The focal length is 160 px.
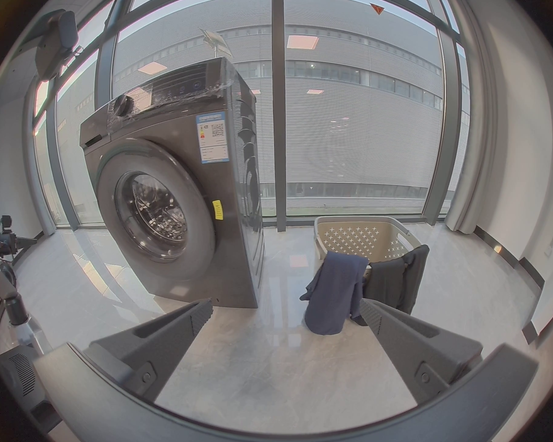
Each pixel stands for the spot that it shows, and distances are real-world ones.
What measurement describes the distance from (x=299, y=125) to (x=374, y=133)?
572 mm

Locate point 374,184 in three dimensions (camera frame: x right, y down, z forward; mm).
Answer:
(804, -303, 1159)

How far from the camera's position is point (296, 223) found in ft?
4.048

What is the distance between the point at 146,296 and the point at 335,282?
917mm

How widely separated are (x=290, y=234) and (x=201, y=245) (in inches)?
31.70

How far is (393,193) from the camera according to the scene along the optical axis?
46.88 inches

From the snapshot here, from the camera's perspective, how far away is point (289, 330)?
0.547 metres

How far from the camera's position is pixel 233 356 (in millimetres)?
456

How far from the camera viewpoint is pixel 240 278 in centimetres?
52.0

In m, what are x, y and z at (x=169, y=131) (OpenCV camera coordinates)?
(-0.251, -0.207, 0.298)

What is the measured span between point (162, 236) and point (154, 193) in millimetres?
195

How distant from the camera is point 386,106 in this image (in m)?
0.854

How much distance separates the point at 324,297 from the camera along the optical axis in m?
0.430

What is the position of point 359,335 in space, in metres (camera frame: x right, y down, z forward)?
(0.323, 0.452, 0.492)

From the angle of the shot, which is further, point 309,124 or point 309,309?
point 309,124

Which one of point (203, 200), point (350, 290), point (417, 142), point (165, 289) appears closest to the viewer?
point (203, 200)

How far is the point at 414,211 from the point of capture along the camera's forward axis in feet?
4.171

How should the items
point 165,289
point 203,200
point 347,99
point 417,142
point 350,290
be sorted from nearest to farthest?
point 203,200
point 350,290
point 165,289
point 347,99
point 417,142

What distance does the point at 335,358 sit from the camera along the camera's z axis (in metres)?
0.431

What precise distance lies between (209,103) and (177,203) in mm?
269

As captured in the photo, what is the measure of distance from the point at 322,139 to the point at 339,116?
20.9cm

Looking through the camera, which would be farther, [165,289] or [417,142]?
[417,142]

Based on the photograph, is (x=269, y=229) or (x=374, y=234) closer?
(x=374, y=234)
